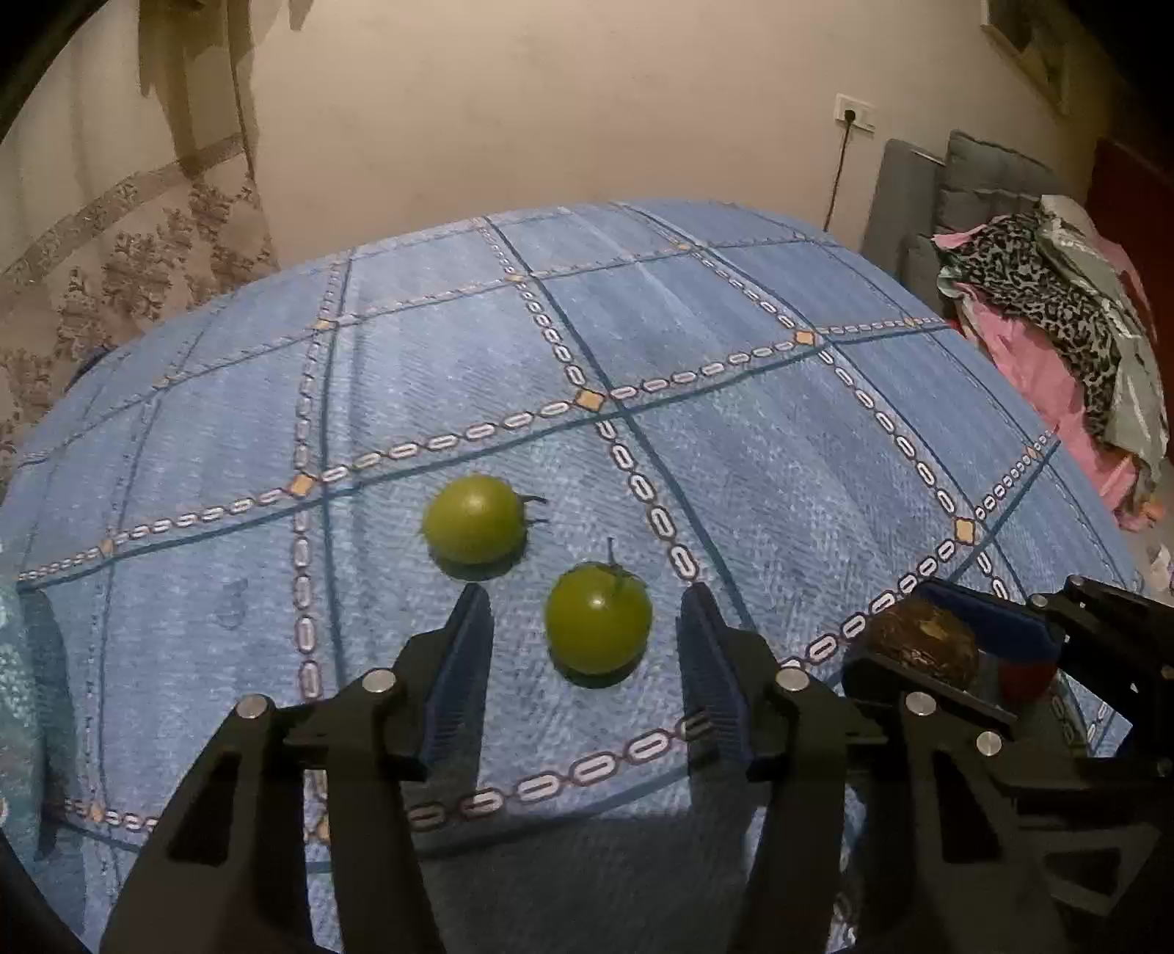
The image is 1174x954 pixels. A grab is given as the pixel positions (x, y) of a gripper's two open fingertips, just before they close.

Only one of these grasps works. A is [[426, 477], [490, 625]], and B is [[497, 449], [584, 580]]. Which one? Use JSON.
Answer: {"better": "A", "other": "slips"}

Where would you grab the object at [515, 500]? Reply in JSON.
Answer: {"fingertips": [[397, 559], [555, 508]]}

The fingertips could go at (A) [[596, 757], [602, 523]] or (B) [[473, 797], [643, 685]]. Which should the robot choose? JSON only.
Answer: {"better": "A", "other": "slips"}

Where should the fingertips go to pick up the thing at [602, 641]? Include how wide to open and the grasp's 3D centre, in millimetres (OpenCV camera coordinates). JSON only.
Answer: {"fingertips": [[508, 616], [682, 640]], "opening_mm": 50, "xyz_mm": [3, 41, 121]}

